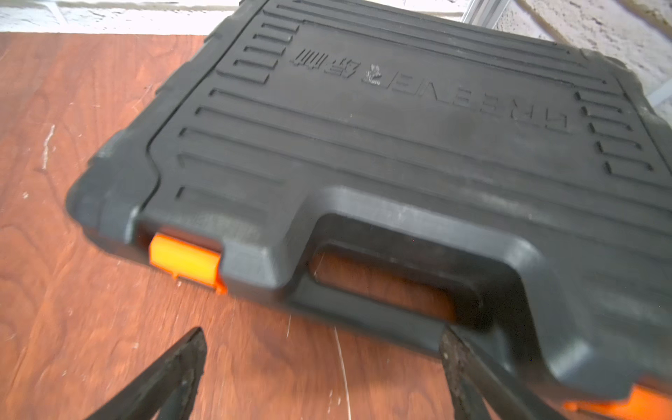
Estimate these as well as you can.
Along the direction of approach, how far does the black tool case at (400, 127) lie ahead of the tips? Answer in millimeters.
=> 93 mm
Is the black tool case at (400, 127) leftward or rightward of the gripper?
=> right
